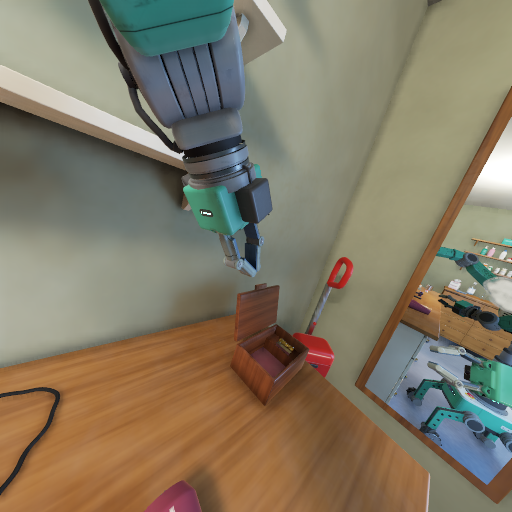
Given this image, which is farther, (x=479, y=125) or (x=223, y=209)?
(x=479, y=125)

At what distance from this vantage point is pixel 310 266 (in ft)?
3.35

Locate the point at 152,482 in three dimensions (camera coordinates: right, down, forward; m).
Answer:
(-0.153, 0.335, 0.270)

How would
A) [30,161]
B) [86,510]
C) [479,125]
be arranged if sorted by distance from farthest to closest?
[479,125] > [30,161] > [86,510]

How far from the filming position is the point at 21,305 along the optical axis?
0.34 m

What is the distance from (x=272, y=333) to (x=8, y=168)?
0.68 metres

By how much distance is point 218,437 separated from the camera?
343mm

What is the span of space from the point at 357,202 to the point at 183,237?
961 mm

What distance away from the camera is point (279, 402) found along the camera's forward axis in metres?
0.44

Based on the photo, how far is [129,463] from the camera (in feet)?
0.92

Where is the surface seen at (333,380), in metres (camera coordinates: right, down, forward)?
(0.458, 0.735, 1.076)

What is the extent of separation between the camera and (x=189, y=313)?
598mm

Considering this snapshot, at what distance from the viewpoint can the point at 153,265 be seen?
0.47m

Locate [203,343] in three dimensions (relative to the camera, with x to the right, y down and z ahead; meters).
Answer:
(-0.158, 0.264, 0.549)

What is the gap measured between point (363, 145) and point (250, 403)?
1.17 meters

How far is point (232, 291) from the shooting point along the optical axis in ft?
2.27

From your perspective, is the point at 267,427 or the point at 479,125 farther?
the point at 479,125

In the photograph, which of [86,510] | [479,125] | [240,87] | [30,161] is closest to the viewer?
[240,87]

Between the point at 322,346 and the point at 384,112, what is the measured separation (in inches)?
47.93

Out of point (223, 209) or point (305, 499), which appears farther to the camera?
point (305, 499)

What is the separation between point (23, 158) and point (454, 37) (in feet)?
4.96

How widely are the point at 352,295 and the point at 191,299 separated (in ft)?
2.85

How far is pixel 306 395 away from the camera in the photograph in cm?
48.1
